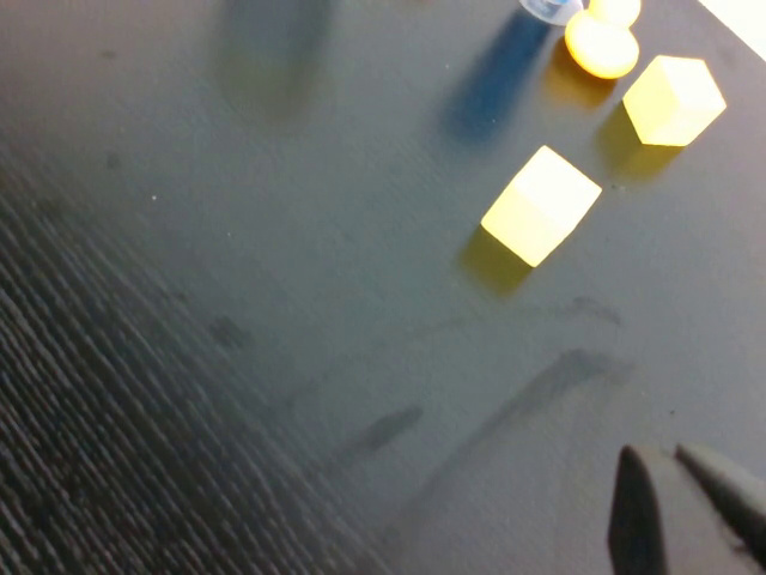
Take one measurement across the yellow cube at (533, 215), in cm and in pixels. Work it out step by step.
Real span ≈ 5.1 cm
Endpoints: (506, 249), (572, 167)
Span in the image = sqrt((572 - 506)^2 + (249 - 167)^2) = 105 px
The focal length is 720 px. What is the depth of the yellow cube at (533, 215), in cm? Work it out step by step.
Depth = focal length * real span / span in the image = 720 * 5.1 / 105 = 35.0 cm
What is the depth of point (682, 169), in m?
0.468
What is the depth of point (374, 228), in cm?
35.5
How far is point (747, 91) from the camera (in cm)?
53.9
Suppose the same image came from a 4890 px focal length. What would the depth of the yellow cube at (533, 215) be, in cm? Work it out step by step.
Depth = focal length * real span / span in the image = 4890 * 5.1 / 105 = 237.5 cm
